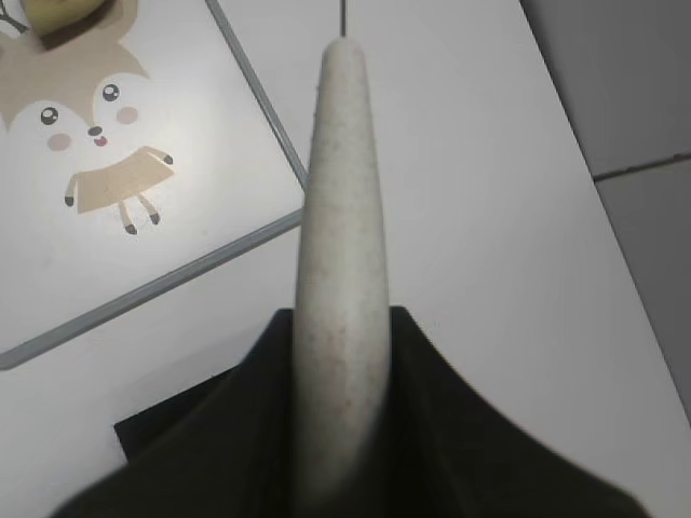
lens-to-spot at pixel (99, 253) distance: 13 inches
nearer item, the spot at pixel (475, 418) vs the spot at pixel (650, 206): The spot at pixel (475, 418)
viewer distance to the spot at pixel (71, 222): 13 inches
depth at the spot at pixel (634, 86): 15 inches
